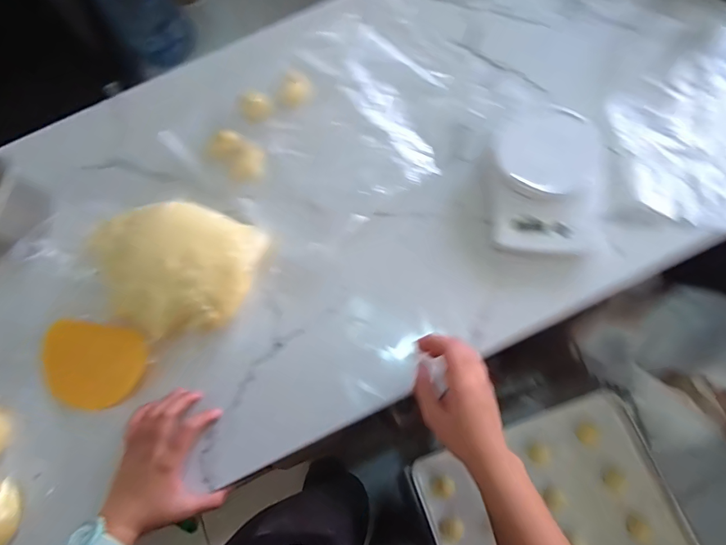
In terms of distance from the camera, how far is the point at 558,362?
1.019 metres

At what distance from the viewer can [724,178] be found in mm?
520

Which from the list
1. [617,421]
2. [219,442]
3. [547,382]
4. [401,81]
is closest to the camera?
[219,442]

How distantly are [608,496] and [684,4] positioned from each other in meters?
0.757

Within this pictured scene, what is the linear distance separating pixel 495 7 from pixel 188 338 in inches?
24.63

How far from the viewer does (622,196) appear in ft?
1.656

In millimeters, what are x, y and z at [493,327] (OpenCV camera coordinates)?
(151, 64, 487)

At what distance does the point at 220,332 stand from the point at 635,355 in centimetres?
77.5

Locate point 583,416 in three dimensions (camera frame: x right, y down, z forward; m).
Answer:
(0.395, 0.259, 0.759)

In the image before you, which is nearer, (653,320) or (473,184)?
(473,184)

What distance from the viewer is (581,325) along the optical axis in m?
0.915

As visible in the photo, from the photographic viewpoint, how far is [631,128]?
0.551m

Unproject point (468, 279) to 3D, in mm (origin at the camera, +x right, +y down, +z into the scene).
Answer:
(126, 8, 507)

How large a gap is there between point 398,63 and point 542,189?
0.914ft

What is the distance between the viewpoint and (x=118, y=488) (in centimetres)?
43.0

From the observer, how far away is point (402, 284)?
1.701ft

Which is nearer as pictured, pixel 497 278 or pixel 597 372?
pixel 497 278

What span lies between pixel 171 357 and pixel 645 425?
2.557ft

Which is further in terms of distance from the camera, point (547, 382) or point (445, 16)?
point (547, 382)

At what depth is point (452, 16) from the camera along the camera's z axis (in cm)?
61.3

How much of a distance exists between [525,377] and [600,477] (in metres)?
0.358

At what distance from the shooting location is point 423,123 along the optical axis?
57.3 centimetres

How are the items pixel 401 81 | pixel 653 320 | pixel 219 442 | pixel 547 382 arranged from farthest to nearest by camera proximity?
pixel 547 382 > pixel 653 320 > pixel 401 81 > pixel 219 442
